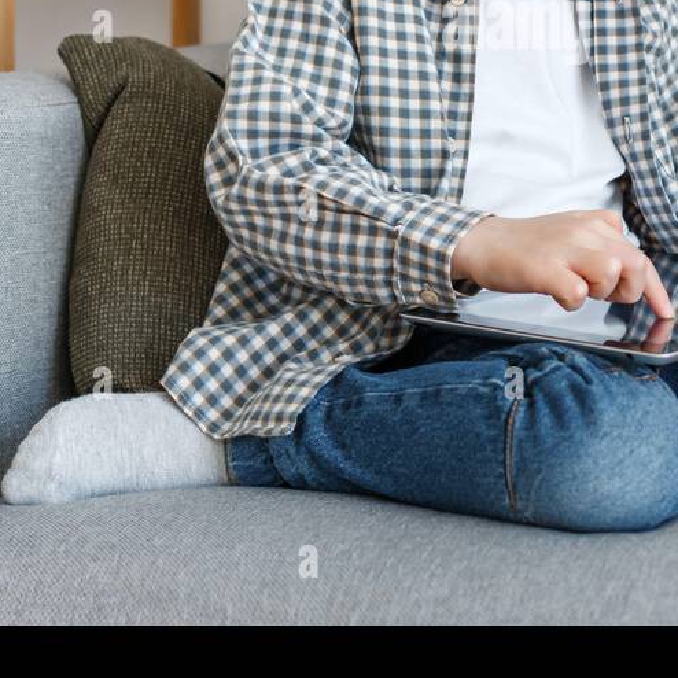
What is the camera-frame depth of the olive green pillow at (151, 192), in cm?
119.6
